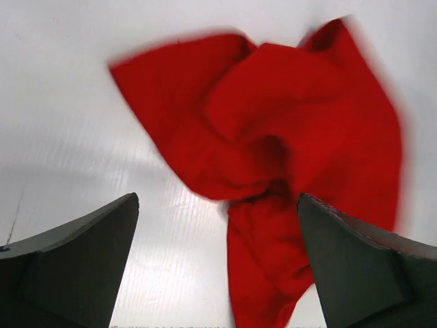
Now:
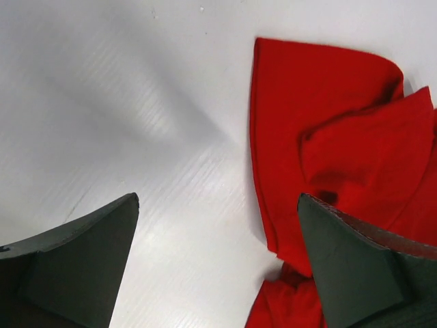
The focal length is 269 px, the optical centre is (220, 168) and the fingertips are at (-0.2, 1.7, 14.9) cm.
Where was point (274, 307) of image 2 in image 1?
[240, 225]
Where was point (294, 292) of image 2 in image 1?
[252, 206]
